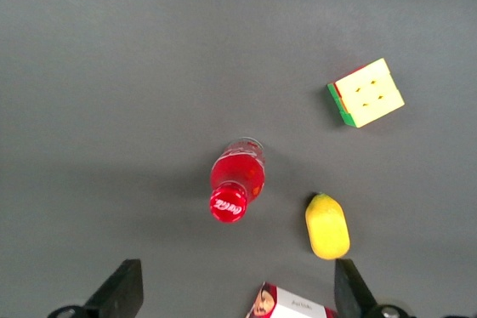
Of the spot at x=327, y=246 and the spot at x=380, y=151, the spot at x=380, y=151 is lower.
